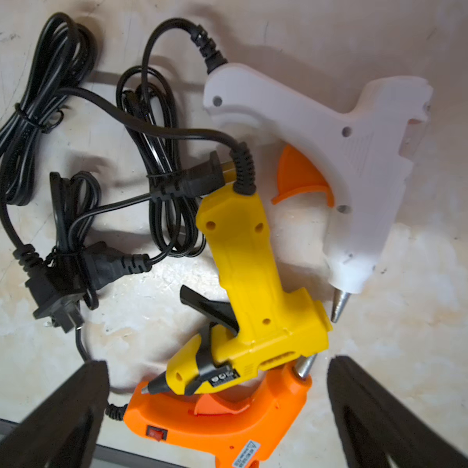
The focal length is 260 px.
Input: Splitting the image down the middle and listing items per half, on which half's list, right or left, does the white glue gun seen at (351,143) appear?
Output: right
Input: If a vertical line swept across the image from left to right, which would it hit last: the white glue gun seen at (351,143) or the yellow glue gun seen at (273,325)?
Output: the white glue gun
